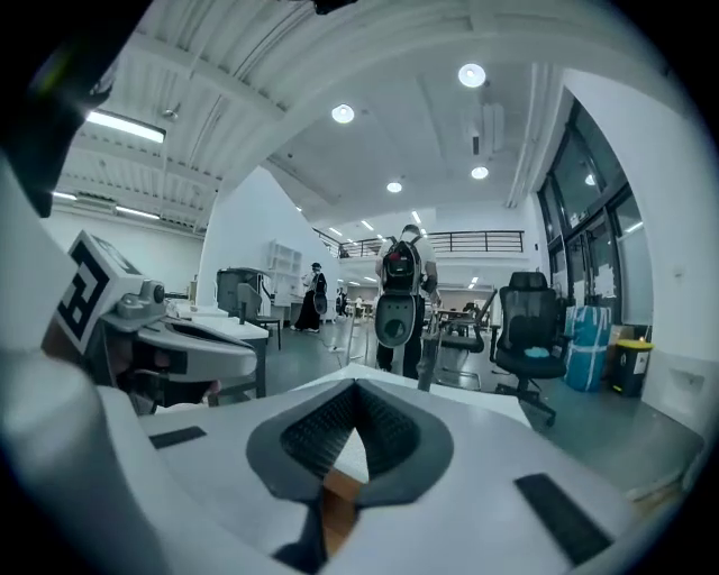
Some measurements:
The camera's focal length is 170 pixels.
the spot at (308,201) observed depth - 7194 millimeters
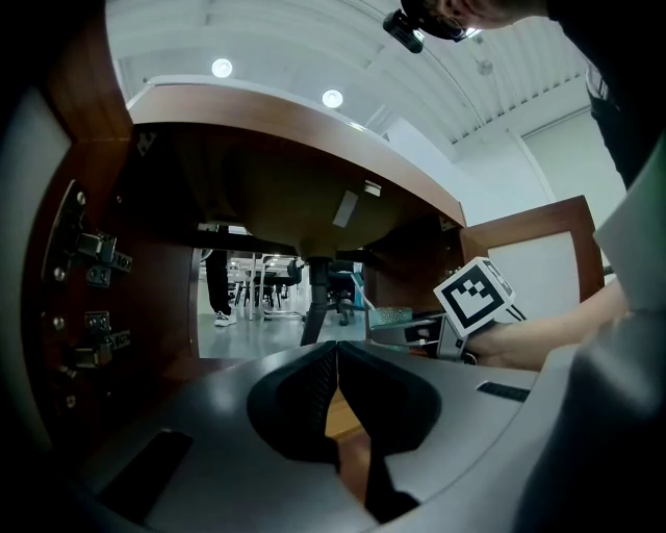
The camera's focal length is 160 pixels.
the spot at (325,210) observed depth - 246 millimeters
